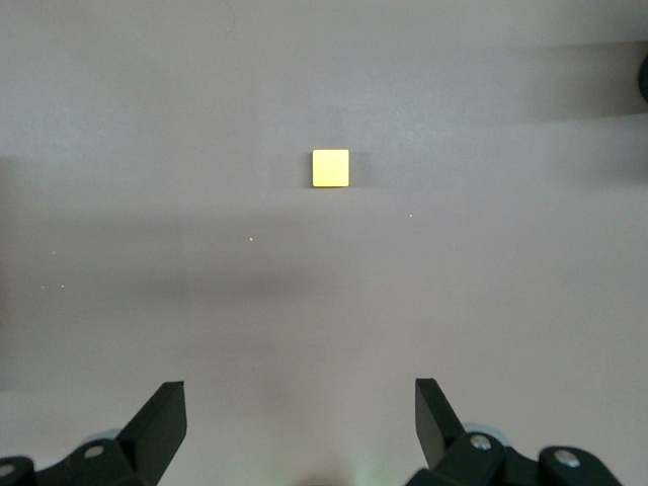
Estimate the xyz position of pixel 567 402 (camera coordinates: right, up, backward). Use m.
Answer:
(0.404, -0.265, -0.650)

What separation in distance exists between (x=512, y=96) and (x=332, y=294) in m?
0.39

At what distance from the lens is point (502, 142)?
1.863 feet

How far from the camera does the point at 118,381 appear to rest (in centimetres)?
65.5

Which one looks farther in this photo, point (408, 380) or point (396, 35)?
point (408, 380)

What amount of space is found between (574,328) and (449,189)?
0.31 metres

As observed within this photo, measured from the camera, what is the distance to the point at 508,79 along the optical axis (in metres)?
0.55

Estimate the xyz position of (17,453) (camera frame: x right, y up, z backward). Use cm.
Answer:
(-54.4, -36.7, -68.6)

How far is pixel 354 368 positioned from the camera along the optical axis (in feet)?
2.11

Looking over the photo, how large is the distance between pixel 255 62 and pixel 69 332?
20.62 inches

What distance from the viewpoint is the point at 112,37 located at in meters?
0.55

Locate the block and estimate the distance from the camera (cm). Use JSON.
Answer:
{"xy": [329, 169], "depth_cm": 54.7}

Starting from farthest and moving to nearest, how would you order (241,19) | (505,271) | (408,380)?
(408,380), (505,271), (241,19)

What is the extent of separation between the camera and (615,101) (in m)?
0.55

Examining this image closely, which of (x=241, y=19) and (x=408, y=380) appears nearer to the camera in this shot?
(x=241, y=19)

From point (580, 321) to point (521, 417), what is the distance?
0.622 feet

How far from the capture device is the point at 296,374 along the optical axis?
64.7 centimetres

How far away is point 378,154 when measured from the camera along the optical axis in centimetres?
57.5
